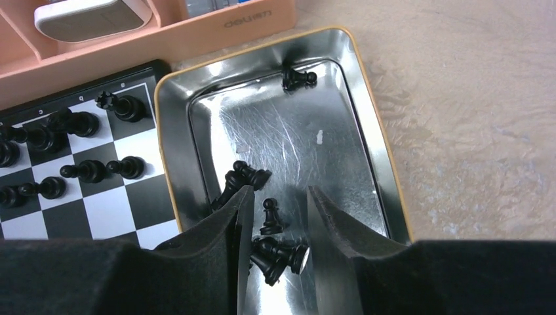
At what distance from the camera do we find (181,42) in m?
0.185

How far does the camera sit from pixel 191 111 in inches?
8.03

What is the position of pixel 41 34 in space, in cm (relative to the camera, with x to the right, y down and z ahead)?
(-14.9, -7.9, 17.4)

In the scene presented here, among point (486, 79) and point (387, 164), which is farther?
point (486, 79)

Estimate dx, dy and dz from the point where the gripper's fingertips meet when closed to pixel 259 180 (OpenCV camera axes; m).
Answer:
(-0.014, -0.003, 0.039)

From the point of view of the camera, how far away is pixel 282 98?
20.0 cm

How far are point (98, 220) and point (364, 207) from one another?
181 millimetres

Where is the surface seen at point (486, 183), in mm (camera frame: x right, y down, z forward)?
(136, 14, 189)

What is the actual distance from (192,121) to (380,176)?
134 millimetres

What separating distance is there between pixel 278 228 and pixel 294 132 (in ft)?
0.216

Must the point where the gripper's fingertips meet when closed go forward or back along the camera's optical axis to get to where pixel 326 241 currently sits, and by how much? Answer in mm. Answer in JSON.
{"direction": "back", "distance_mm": 69}

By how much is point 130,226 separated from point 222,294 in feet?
0.494

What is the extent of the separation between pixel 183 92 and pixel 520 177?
0.231 m

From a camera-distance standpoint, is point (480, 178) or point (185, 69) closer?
point (185, 69)

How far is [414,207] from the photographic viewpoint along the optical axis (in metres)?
0.192

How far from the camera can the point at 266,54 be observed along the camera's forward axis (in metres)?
0.169

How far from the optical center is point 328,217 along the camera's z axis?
0.098 m

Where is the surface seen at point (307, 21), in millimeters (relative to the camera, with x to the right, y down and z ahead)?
(17, -101, 204)

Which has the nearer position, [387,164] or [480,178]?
[387,164]

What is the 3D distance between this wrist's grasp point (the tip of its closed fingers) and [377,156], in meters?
0.067

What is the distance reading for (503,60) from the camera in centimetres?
19.1

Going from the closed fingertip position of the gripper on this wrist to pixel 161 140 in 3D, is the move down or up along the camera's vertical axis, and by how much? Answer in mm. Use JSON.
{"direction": "up", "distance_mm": 27}

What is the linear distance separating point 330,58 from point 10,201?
0.240m

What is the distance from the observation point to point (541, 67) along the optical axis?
18.9cm

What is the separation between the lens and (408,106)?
0.195m
